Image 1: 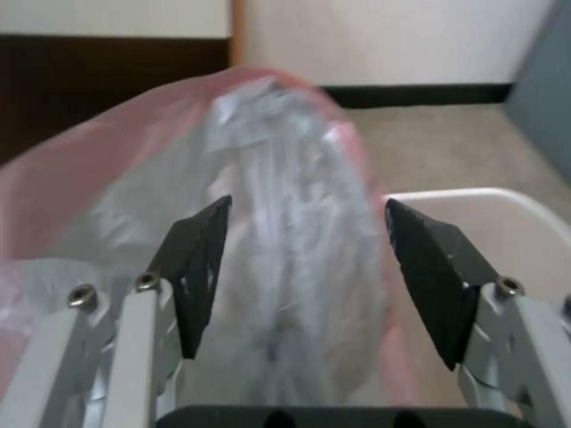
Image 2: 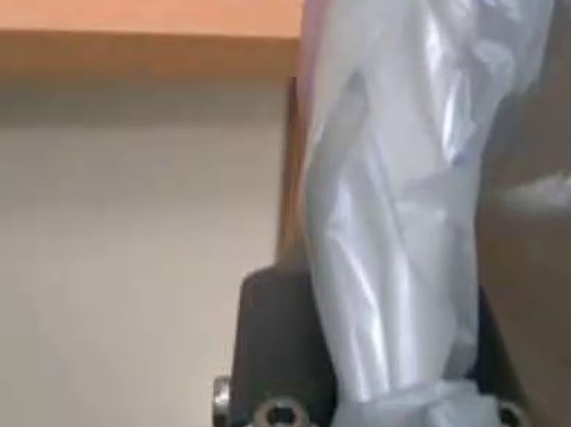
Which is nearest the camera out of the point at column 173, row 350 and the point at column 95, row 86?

point at column 95, row 86

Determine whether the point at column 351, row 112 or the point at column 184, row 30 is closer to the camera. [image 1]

point at column 184, row 30

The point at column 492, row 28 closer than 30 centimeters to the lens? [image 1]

No.

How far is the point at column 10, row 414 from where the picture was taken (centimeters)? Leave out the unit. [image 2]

29.3

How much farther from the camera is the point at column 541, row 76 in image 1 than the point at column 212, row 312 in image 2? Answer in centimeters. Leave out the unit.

46.4

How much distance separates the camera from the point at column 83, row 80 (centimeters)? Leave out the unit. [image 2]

25.3

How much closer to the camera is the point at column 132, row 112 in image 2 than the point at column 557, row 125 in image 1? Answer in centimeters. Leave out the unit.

47.0

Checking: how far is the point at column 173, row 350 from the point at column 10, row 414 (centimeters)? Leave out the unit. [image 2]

7.0

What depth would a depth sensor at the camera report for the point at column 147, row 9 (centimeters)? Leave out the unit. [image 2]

26.1

